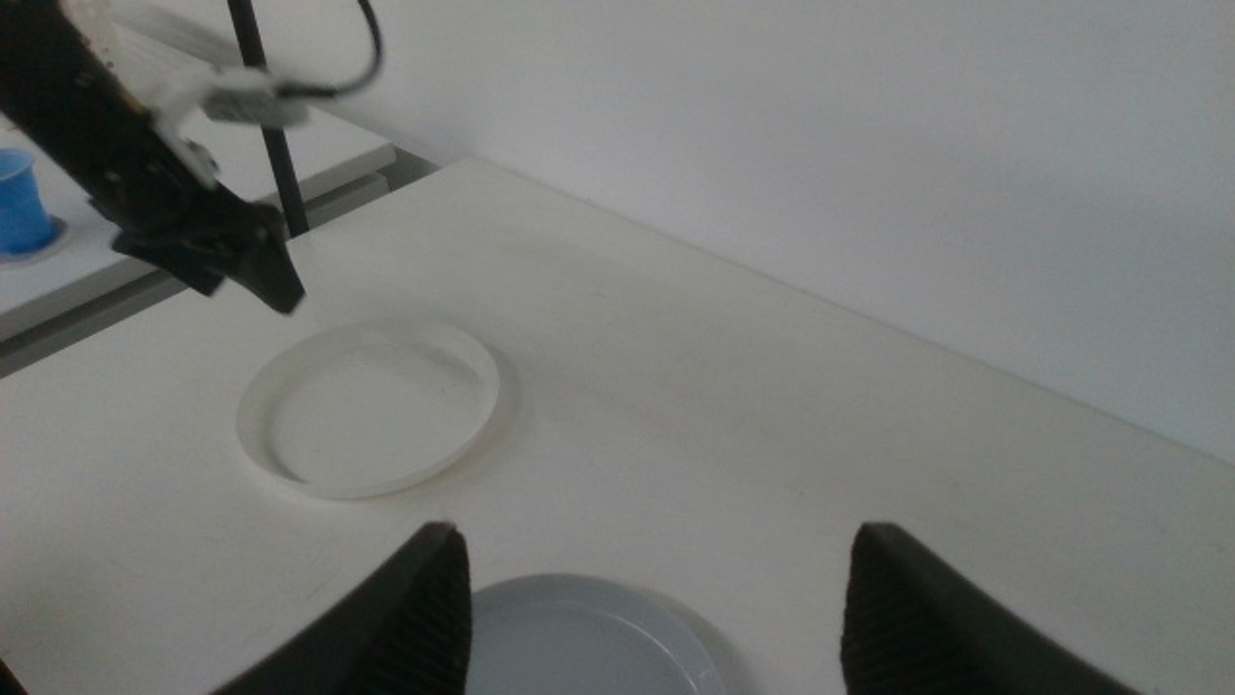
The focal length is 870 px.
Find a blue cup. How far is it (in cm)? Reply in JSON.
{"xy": [27, 230], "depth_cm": 80.4}
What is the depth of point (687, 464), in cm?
59.5
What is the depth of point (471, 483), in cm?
58.7
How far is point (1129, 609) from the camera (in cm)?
51.0
